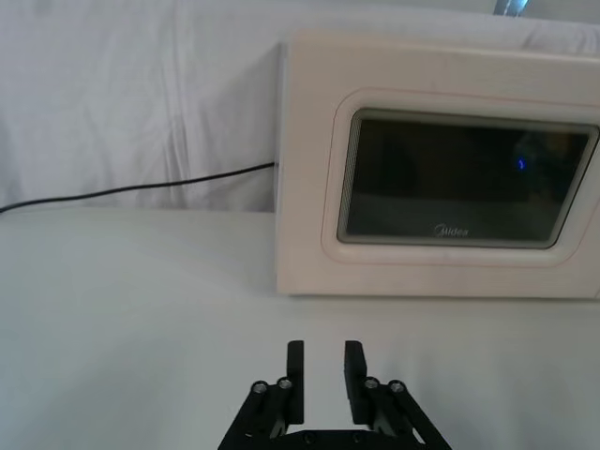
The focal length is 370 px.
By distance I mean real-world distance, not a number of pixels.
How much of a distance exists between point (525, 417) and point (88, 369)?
0.359 m

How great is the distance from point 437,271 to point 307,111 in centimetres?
21.2

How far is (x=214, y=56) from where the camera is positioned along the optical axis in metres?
0.533

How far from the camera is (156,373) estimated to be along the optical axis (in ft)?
1.013

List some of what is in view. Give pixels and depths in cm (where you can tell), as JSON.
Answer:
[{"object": "microwave door", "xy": [441, 169], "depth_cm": 33.2}, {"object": "black power cable", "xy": [142, 187]}]

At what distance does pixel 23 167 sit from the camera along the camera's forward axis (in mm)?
564

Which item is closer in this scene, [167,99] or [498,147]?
[498,147]

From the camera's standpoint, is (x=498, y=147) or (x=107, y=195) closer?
(x=498, y=147)

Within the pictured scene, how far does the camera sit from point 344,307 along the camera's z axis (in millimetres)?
396

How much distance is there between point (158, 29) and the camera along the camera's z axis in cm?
51.1

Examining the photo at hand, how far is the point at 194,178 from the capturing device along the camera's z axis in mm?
603

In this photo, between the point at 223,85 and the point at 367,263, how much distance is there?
357 millimetres

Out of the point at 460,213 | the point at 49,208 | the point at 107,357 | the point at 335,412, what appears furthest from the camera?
the point at 49,208

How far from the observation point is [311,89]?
0.923ft

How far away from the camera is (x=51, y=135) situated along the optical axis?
0.550 metres

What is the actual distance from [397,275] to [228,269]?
7.77 inches

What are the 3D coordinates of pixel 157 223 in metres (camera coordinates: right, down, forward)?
(-0.206, -0.003, 0.530)

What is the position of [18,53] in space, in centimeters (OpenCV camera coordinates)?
(-38.7, -23.5, 50.3)
